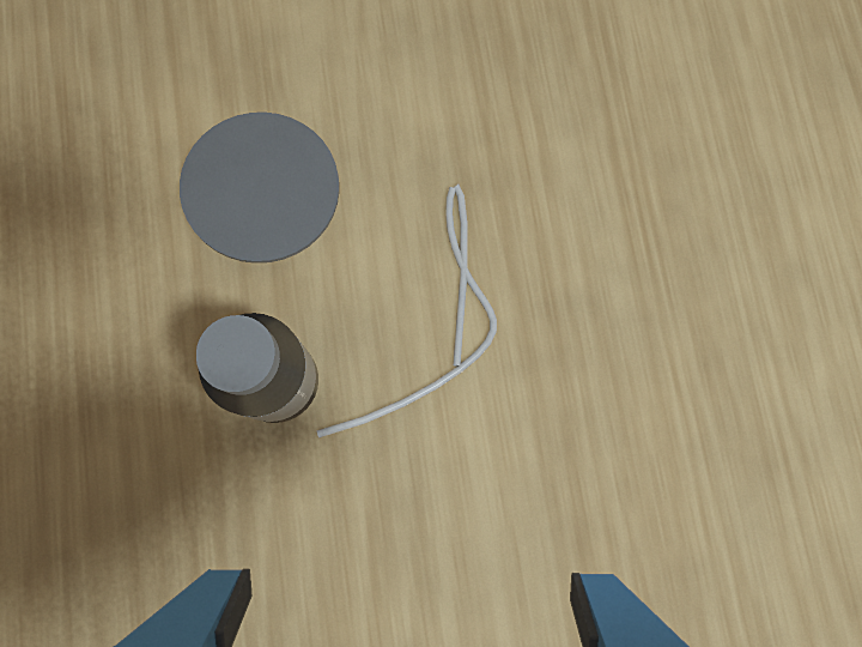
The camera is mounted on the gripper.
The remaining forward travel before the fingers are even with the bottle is 13.3 cm.
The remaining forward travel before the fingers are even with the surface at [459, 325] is 23.9 cm.
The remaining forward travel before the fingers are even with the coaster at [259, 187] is 26.6 cm.
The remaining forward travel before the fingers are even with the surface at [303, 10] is 32.2 cm.
